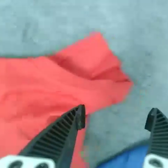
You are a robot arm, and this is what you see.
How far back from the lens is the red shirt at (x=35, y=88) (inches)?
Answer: 9.8 inches.
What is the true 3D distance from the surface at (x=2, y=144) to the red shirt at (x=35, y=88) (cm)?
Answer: 9.4 centimetres.
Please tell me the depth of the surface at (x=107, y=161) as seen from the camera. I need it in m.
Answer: 0.268 metres.
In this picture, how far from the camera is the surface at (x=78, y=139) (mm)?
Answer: 263 millimetres.
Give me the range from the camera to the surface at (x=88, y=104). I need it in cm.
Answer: 26.5 centimetres.
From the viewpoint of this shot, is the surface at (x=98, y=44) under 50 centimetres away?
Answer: Yep.
